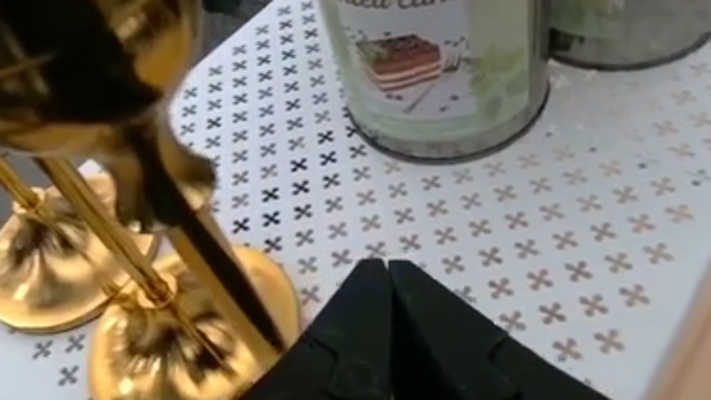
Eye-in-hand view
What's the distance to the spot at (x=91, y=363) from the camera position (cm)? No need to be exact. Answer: Depth: 18 centimetres.
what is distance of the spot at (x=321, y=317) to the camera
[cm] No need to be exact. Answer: Somewhere near 8 centimetres.
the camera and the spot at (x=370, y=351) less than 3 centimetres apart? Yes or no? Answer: No
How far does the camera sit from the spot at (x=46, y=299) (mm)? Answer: It's about 197 millimetres away.
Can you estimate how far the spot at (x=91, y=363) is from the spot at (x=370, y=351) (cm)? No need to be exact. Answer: It's about 14 centimetres.
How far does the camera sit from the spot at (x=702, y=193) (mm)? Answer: 186 millimetres.
